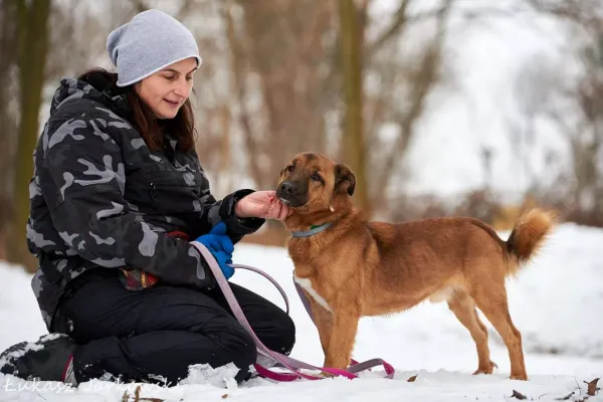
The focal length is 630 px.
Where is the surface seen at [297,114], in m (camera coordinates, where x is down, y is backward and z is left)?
(-2.54, -18.33, 0.10)

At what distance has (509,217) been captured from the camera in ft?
42.8

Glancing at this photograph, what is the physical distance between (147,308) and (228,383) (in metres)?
0.60

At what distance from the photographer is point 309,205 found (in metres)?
4.04

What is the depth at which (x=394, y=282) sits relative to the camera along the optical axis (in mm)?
4273

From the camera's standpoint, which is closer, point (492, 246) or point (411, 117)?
point (492, 246)

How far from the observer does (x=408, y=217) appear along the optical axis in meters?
15.6

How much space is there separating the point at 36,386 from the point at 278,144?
1519 centimetres

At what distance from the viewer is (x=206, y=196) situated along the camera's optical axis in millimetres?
4250

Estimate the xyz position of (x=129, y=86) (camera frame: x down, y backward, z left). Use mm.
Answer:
(-668, -3668, 1010)

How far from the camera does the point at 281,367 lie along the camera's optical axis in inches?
156

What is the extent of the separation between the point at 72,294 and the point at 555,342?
5030 millimetres

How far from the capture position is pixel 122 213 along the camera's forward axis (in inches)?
128

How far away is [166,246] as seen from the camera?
129 inches

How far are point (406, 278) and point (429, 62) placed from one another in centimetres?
1777

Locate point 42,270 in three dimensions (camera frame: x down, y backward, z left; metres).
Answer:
(0.38, -3.43, 1.42)

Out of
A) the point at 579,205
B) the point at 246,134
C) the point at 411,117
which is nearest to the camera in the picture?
the point at 579,205

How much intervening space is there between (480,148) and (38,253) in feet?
54.7

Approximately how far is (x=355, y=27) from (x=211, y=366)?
8.63 m

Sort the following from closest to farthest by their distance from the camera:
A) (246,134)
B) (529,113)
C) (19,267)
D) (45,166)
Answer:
(45,166), (19,267), (246,134), (529,113)

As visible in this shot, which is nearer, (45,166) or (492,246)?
(45,166)

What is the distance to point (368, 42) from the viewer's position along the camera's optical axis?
13.7 metres

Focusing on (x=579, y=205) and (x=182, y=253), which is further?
(x=579, y=205)
